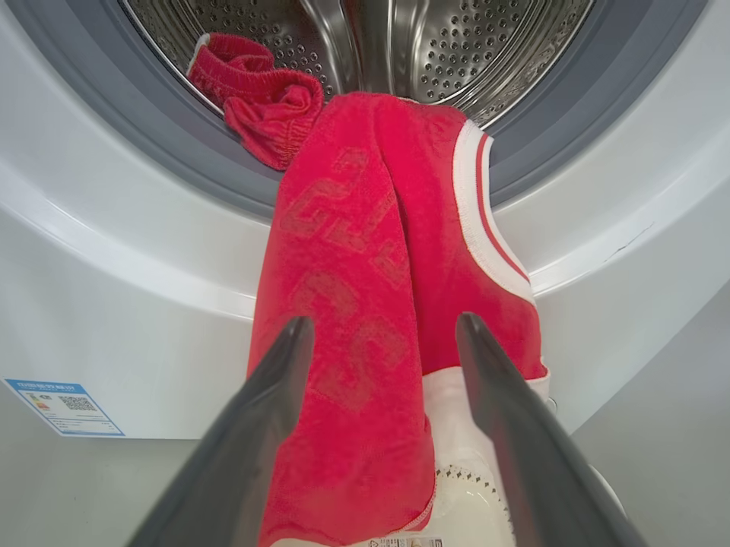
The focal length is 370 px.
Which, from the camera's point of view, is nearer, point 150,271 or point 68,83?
point 68,83

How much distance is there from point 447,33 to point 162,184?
38.7 centimetres

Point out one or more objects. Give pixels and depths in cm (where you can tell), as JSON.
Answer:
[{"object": "clothes", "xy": [369, 304]}, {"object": "blue label", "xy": [65, 407], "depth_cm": 38.1}]

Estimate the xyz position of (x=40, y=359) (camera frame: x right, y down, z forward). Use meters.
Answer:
(-0.279, 0.074, 0.320)

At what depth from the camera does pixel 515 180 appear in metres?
0.219

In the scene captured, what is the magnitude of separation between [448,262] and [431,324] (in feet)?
0.137

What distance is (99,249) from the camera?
0.245 m

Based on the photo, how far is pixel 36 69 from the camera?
176 mm

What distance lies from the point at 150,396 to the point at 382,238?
11.98 inches

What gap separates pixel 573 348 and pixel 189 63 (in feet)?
1.241

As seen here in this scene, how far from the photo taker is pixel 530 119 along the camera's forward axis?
0.217 metres

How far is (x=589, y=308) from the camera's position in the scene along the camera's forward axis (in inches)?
10.80

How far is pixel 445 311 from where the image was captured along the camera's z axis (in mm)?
230

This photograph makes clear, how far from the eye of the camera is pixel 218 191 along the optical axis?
0.231 m

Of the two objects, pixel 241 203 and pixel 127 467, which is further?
pixel 127 467

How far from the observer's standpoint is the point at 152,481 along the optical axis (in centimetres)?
40.5

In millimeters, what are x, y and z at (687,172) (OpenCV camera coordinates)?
(193, -61, 205)

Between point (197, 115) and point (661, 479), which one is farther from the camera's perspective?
point (661, 479)
